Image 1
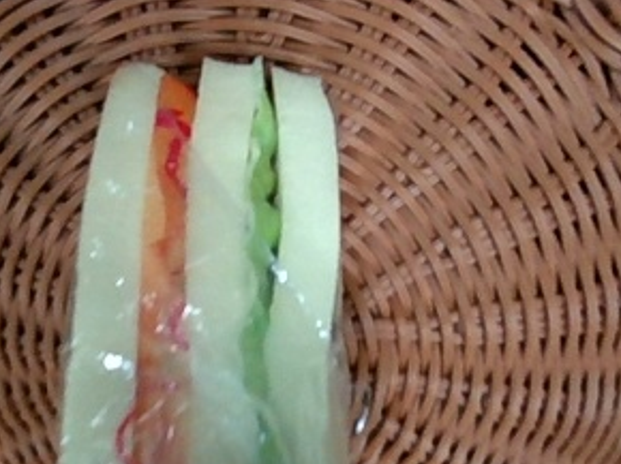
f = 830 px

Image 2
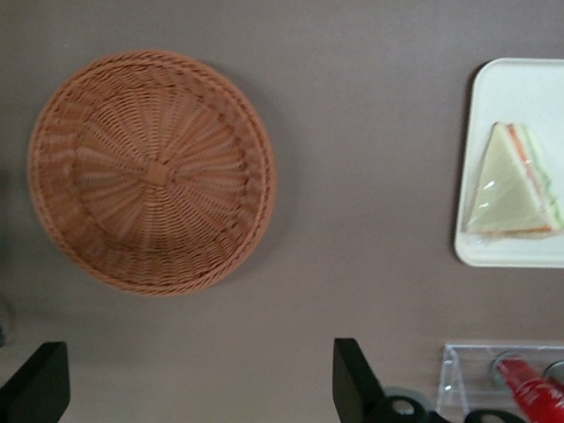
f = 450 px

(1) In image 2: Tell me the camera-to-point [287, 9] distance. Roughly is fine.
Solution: Around 0.53 m.
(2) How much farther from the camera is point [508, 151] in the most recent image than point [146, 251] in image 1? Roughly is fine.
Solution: 0.42 m.
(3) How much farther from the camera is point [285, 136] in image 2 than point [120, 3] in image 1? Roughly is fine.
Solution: 0.38 m.
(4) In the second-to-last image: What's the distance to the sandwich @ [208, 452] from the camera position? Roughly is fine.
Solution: Around 0.15 m.
